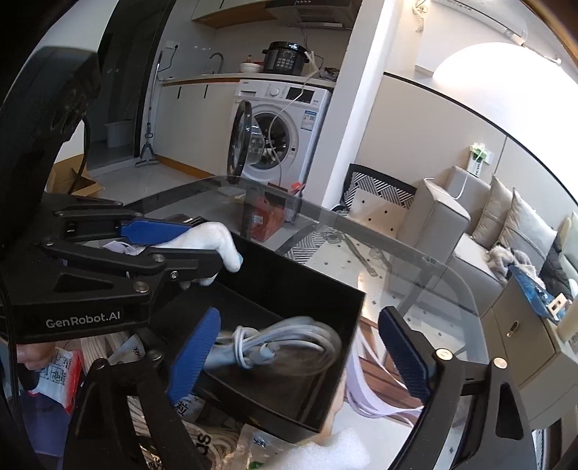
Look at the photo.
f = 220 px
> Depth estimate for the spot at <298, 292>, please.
19.3 cm or so.
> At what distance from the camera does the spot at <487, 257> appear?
Roughly 89.9 cm from the viewpoint.
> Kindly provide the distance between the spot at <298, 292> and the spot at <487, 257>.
It's about 125.5 cm.
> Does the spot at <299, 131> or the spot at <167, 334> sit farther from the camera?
The spot at <299, 131>, it's more distant.
